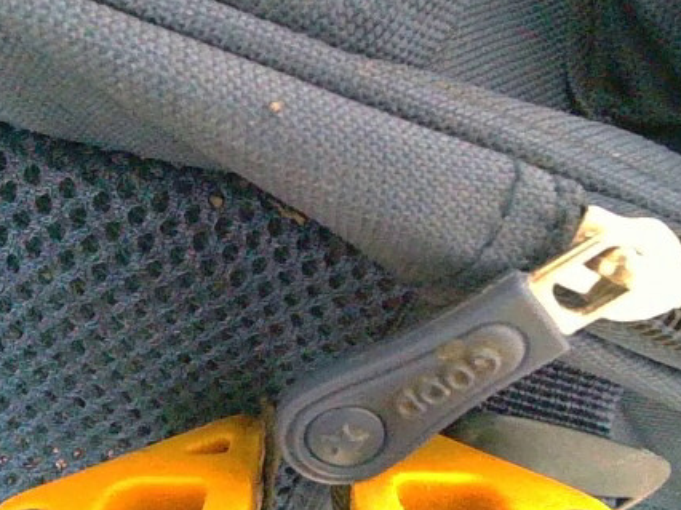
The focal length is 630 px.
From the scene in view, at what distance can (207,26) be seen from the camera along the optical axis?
2.21 inches

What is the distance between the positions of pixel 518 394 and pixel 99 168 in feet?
0.211

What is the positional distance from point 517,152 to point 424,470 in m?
0.038

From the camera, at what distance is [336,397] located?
0.203ft

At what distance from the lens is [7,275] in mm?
82

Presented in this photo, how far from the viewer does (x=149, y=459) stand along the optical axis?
75 mm

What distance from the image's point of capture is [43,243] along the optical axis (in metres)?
0.082

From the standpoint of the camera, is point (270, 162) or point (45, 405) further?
point (45, 405)

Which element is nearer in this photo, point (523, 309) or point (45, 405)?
point (523, 309)

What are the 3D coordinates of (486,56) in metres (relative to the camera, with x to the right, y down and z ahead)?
(0.019, -0.026, 0.080)

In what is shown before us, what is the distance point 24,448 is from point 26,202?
40 millimetres

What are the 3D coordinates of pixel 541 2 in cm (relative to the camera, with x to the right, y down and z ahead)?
(2.6, -3.3, 8.1)

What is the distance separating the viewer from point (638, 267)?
62 mm

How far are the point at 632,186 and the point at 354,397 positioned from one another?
35mm

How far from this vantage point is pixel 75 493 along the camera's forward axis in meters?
0.068

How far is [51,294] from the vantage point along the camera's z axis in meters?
0.085

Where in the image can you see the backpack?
[144, 298]
